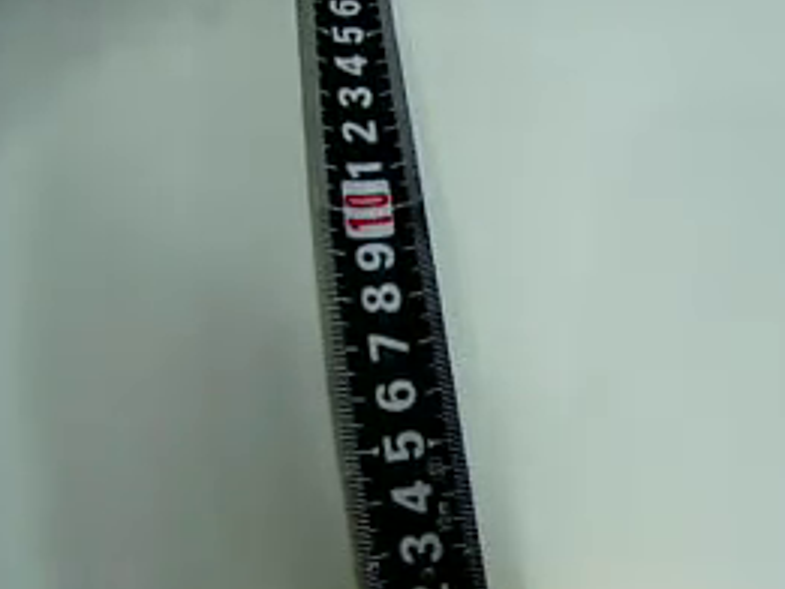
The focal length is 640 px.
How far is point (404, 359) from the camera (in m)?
0.122
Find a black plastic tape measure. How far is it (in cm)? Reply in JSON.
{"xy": [398, 434], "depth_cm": 11.8}
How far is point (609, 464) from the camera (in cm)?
13.1
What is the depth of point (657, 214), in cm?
14.1
